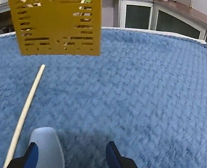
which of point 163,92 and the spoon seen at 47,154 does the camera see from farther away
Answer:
Point 163,92
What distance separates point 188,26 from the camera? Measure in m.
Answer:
0.86 m
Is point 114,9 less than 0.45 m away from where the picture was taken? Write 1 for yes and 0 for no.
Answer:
0
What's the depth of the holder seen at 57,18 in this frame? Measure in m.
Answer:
0.22 m
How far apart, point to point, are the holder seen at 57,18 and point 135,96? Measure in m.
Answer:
0.17 m
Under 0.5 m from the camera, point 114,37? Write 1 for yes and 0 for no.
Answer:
1
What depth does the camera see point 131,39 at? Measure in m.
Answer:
0.32 m
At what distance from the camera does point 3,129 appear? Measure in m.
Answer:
0.13 m
